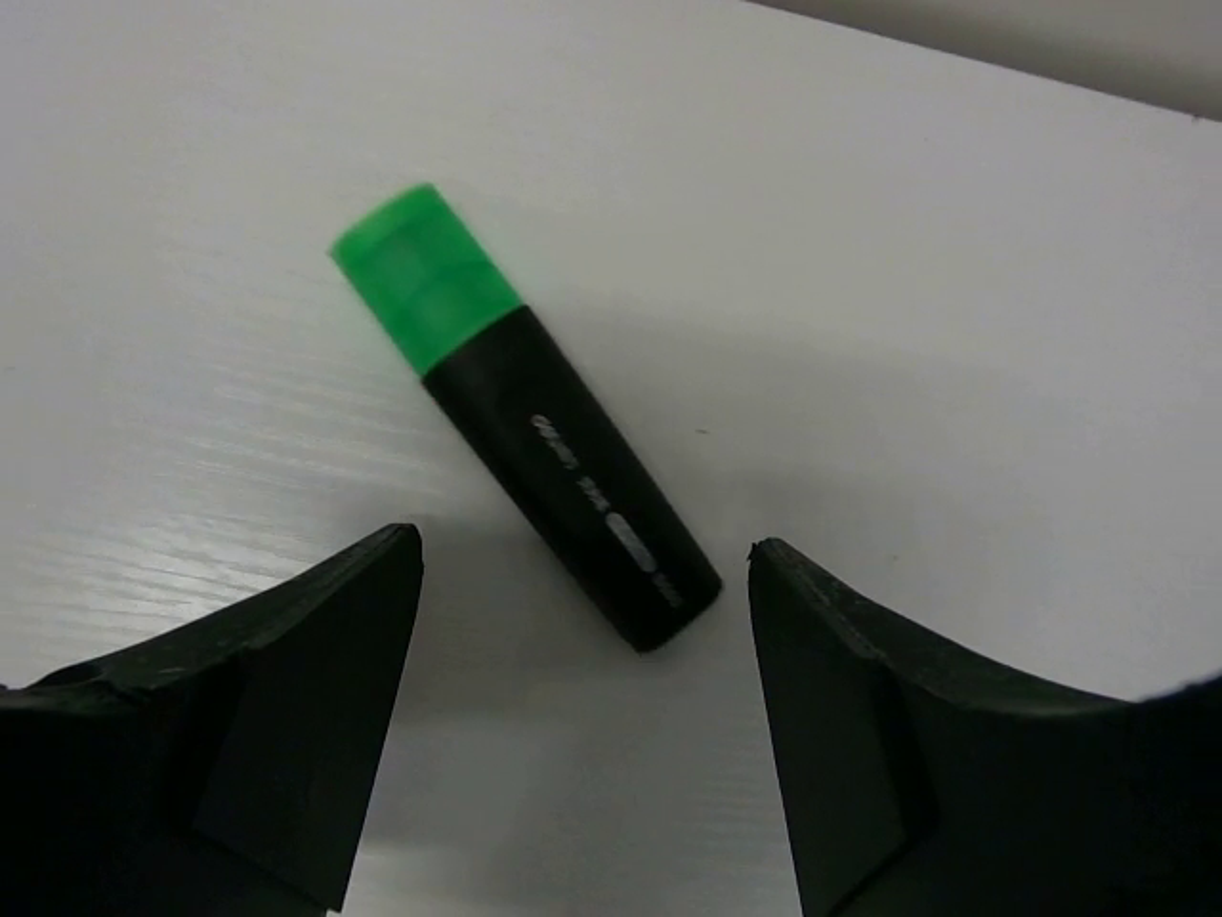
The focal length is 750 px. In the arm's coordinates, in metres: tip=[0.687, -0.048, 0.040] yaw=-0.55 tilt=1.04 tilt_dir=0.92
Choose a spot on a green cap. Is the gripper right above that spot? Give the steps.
Green cap: at (413, 262)
Where the gripper would land: (578, 549)
Gap right in the image ≈ -0.034 m
Gap up in the image ≈ 0.056 m
Image right, in the arm's axes = (cos(yaw), sin(yaw)) = (cos(-0.55), sin(-0.55)) = (0.853, -0.523)
Image up, in the arm's axes = (-sin(yaw), cos(yaw)) = (0.523, 0.853)
Move = gap right · image right + gap up · image up = -0.034 · (0.853, -0.523) + 0.056 · (0.523, 0.853) = (0.000, 0.066) m
Target = tip + move = (0.687, -0.048) + (0.000, 0.066) = (0.687, 0.018) m
Length of the move = √(0.000² + 0.066²) = 0.066 m
Lined up (within 0.02 m)? 0.066 ≥ 0.02, so no
